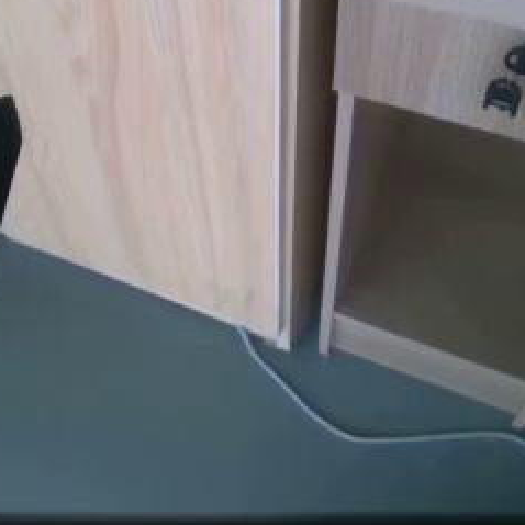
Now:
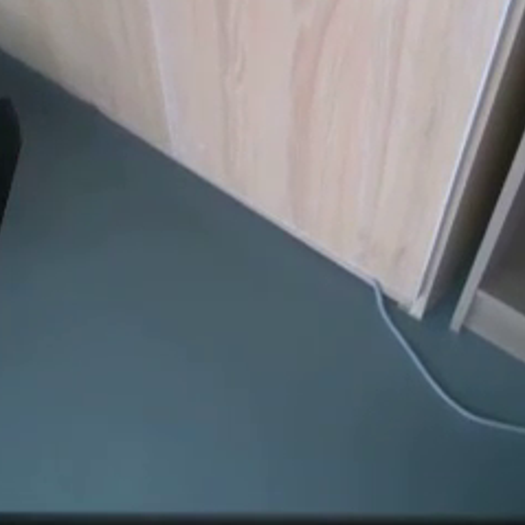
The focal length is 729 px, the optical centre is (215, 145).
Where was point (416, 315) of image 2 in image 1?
[284, 347]
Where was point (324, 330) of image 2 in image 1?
[195, 385]
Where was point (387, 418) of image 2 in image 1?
[272, 463]
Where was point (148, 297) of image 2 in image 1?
[5, 394]
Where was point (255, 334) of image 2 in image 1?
[125, 407]
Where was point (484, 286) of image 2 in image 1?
[339, 309]
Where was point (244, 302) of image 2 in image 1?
[109, 374]
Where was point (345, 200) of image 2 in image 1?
[184, 255]
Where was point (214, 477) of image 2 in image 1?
out of view
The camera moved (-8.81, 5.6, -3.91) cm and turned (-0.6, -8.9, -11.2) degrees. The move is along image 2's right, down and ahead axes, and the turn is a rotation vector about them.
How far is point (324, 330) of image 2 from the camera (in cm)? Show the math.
In image 1: (195, 385)
Lens distortion: small
Without the rotation = (195, 385) rotated by (0.6, 8.9, 11.2) degrees = (262, 380)
Shift in x = 262 - 324 = -62 px
Pixels from centre = 262 - 215 = 47 px
Depth = (focal length × move right - pixels from centre × move ahead) / shift = (729 × (-8.81) - 47 × (-3.91)) / (-62) = (-6422.49 - (-183.77)) / (-62) = -6238.72 / (-62) = 100.6 cm
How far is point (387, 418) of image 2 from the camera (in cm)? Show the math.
In image 1: (272, 463)
Lens distortion: small
Without the rotation = (272, 463) rotated by (0.6, 8.9, 11.2) degrees = (323, 476)
Shift in x = 323 - 387 = -64 px
Pixels from centre = 323 - 215 = 108 px
Depth = (focal length × move right - pixels from centre × move ahead) / shift = (729 × (-8.81) - 108 × (-3.91)) / (-64) = (-6422.49 - (-422.28)) / (-64) = -6000.21 / (-64) = 93.8 cm
